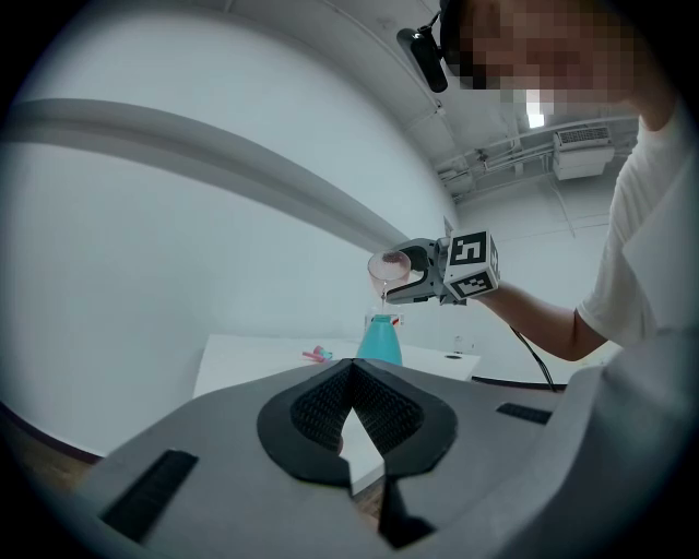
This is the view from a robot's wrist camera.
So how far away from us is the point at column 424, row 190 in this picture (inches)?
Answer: 62.4 in
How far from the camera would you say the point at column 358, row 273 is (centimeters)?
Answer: 101.4 cm
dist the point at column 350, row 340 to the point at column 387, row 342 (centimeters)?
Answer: 63.1 cm
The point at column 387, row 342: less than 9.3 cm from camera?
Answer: no
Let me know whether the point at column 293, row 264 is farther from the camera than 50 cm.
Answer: yes
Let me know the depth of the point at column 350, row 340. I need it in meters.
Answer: 0.813 m
